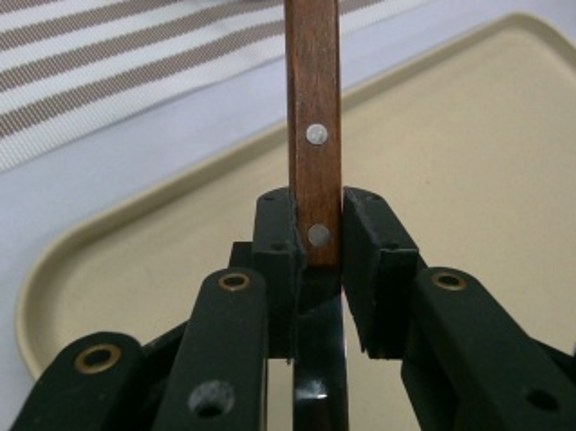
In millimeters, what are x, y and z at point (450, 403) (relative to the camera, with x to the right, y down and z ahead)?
(27, 31, 64)

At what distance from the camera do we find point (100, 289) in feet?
0.471

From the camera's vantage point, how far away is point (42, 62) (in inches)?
7.10

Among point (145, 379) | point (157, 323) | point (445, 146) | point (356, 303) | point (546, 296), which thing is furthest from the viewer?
point (445, 146)

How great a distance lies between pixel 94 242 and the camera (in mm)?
147

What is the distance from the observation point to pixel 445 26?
0.933 feet

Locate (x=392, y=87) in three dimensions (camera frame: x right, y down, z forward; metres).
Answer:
(0.062, -0.076, 0.234)

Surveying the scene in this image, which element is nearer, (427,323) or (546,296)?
(427,323)

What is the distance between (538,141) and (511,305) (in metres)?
0.119

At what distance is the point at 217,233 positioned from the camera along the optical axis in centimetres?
16.5

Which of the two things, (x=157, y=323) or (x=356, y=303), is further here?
(x=157, y=323)

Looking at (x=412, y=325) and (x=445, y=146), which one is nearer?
(x=412, y=325)

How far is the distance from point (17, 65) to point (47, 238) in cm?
8.9

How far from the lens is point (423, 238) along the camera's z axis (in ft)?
0.640

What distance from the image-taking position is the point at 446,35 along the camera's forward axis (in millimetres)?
281

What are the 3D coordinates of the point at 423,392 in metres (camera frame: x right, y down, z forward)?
(0.025, 0.033, 0.072)

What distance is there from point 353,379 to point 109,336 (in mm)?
117

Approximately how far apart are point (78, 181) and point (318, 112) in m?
0.115

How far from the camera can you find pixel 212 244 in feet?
0.534

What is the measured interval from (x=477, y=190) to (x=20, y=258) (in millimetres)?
221

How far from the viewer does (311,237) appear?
3.93 inches

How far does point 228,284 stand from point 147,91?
148 mm

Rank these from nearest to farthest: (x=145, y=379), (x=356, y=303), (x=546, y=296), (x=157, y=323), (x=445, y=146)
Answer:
1. (x=145, y=379)
2. (x=356, y=303)
3. (x=157, y=323)
4. (x=546, y=296)
5. (x=445, y=146)
